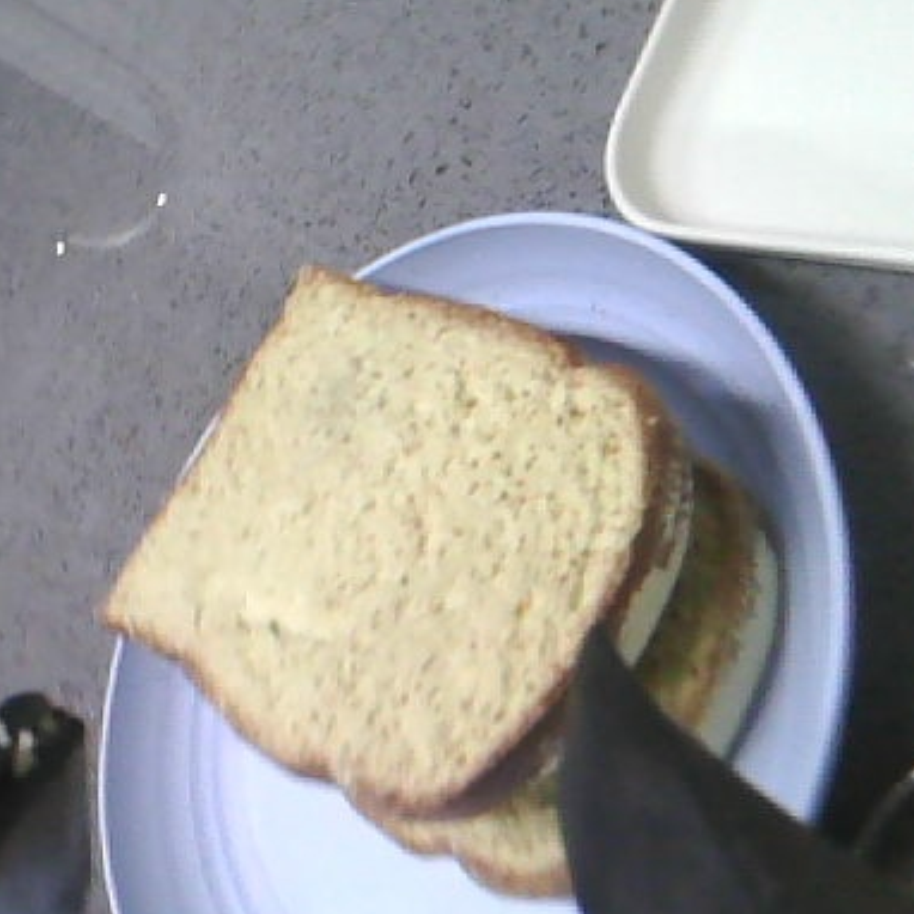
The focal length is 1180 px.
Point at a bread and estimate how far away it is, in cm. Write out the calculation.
Pixel: (419, 501)
Endpoints: (280, 759), (523, 325)
Size in pixels = sqrt((523 - 280)^2 + (759 - 325)^2) = 497 px
Physical size: about 10.5 cm
Distance = focal length * physical size / size in pixels = 1180 * 10.5 / 497 = 24.9 cm
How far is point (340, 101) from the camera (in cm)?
43.7
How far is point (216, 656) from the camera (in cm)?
26.8
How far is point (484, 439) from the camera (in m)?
0.24
